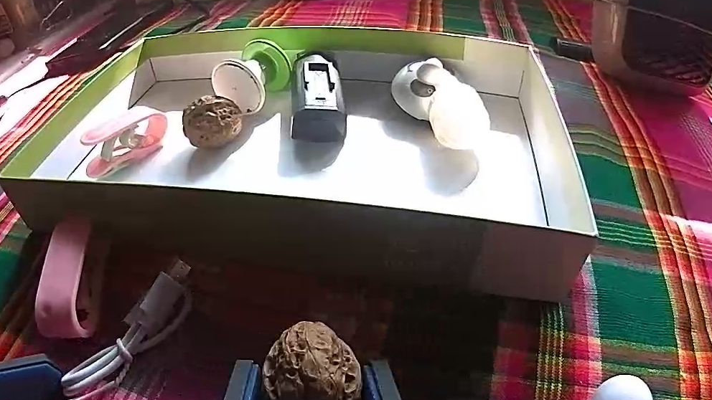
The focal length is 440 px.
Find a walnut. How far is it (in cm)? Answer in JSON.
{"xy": [211, 121], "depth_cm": 19.9}
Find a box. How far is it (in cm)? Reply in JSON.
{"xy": [331, 215], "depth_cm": 13.4}
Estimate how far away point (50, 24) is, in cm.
46.3
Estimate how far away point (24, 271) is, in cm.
17.7
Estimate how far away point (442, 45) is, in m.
0.21
